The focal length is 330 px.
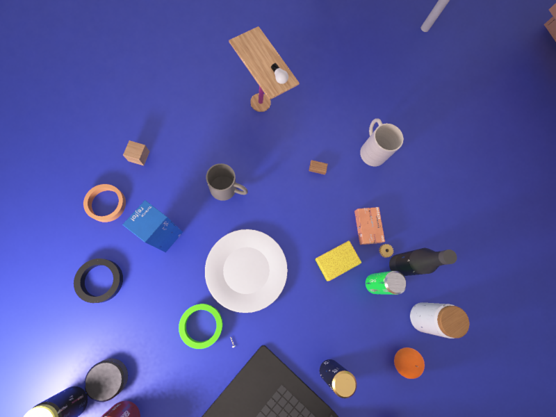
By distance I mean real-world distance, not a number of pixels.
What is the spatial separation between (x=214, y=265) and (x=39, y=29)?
870 mm

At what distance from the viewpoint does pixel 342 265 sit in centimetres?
86.6

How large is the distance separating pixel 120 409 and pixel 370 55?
1173 millimetres

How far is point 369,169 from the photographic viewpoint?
0.969 m

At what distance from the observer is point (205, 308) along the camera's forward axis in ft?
2.658

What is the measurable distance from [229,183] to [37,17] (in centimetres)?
76.7

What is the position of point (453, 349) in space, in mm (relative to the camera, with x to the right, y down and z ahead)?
(458, 369, 867)

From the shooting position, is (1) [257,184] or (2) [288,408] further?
(1) [257,184]

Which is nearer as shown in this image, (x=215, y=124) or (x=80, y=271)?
(x=80, y=271)

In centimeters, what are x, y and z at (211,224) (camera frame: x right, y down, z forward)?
(-17.7, 4.4, 88.5)

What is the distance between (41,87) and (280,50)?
0.698 m

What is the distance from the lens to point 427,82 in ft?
3.484

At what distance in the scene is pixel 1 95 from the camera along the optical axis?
91.6 cm

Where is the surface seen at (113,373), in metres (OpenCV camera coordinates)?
(-0.370, 0.372, 0.748)

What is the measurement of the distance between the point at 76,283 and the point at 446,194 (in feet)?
3.334

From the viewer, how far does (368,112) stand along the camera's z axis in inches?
39.93

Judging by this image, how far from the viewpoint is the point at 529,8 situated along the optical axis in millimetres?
1179

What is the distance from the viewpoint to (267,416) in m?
0.776

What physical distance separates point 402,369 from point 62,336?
2.667 feet

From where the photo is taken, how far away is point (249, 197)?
91.3 centimetres
